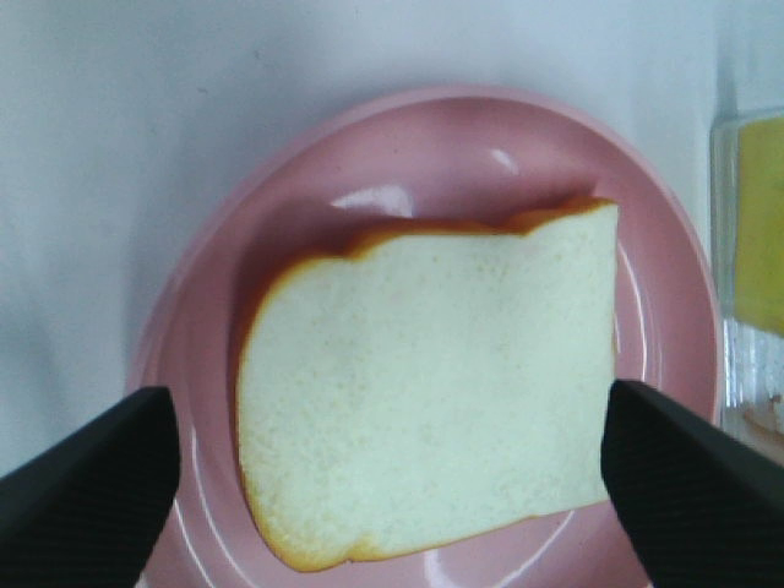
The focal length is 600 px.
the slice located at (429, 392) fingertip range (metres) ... 0.066
